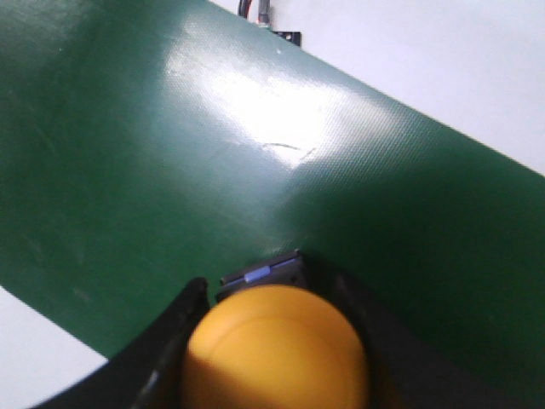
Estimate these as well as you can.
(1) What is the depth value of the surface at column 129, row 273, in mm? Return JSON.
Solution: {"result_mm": 172}
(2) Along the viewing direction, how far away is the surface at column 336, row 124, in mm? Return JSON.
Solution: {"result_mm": 158}
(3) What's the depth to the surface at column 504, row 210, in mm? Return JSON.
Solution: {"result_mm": 149}
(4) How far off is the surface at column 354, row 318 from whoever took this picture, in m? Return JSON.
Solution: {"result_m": 0.091}
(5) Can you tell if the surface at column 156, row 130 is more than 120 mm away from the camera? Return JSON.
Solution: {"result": true}
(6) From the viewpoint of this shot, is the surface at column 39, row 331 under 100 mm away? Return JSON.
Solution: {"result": false}
